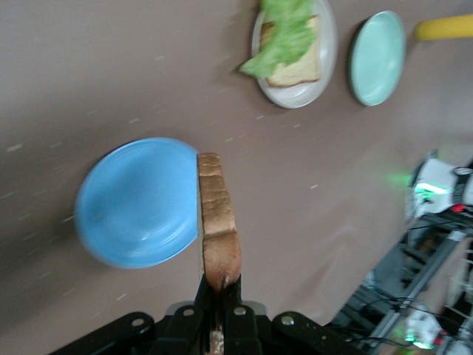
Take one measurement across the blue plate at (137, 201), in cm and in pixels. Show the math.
Physical size ≈ 19.1 cm
Edges: (136, 141), (136, 268)
Size in the image = 268 - 141 = 127 px
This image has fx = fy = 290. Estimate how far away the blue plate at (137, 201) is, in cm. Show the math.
Distance = focal length · physical size / size in the image = 290 · 19.1 / 127 = 43.6 cm
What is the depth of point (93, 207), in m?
0.387
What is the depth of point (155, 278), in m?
0.488
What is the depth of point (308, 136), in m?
0.618
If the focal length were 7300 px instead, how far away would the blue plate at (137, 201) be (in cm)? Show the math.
Distance = focal length · physical size / size in the image = 7300 · 19.1 / 127 = 1097.9 cm
